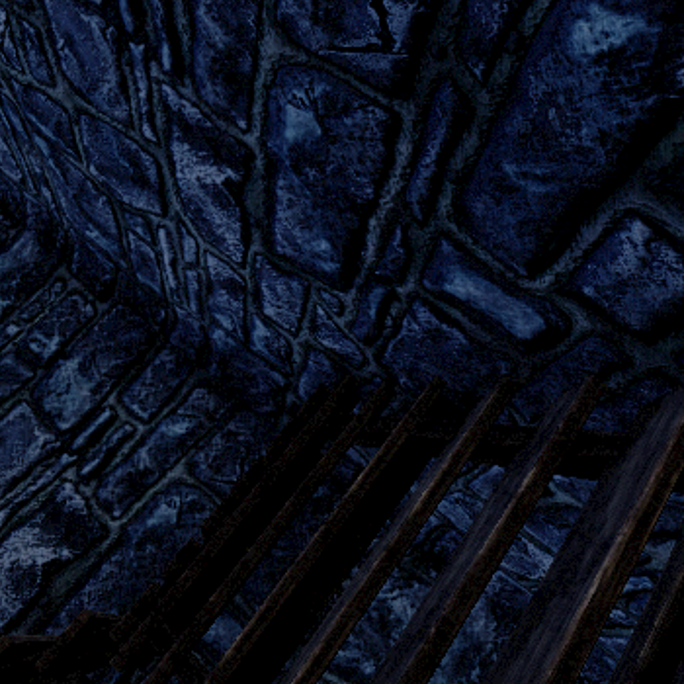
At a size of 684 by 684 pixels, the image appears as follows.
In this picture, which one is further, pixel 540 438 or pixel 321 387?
pixel 321 387

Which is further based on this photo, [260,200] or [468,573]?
[260,200]

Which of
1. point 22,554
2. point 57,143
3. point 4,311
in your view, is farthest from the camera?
point 4,311

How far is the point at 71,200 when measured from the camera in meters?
4.75

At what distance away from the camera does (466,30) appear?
175 centimetres

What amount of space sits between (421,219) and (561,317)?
617mm

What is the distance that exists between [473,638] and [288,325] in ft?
9.48

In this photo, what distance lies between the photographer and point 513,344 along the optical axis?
8.78 ft

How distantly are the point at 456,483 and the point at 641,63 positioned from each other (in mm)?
2946

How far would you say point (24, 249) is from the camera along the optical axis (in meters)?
5.68

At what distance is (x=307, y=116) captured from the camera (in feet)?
7.80

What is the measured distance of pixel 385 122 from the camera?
85.4 inches

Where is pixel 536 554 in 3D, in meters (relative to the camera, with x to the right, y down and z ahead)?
(1.16, 1.29, 4.10)

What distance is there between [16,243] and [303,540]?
12.7 feet

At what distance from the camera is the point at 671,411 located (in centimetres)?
198

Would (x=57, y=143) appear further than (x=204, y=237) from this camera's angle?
Yes

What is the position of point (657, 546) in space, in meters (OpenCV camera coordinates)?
(1.42, 0.93, 3.16)

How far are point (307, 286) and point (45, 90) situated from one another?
207cm

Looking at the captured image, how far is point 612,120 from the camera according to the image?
171 cm

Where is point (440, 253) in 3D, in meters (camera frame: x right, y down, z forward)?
(0.37, -0.36, 2.52)

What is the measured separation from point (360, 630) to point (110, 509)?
7.07 feet

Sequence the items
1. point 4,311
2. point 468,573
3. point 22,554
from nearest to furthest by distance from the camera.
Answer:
point 468,573
point 22,554
point 4,311

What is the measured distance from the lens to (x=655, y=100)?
161 centimetres
